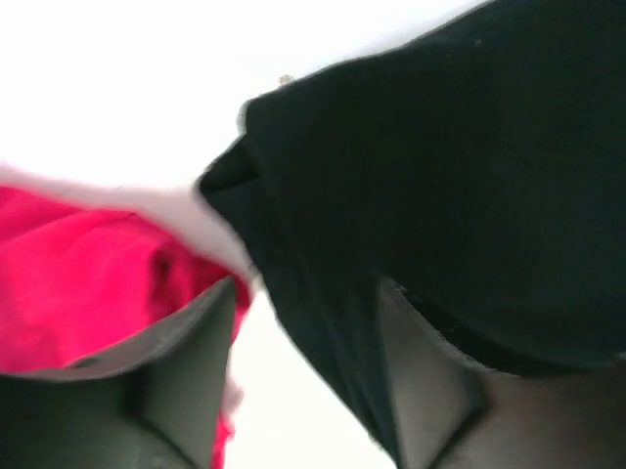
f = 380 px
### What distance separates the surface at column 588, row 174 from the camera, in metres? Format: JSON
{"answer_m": 0.131}

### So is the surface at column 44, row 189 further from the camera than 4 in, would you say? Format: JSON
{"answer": true}

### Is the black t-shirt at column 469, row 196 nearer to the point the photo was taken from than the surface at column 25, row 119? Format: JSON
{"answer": true}

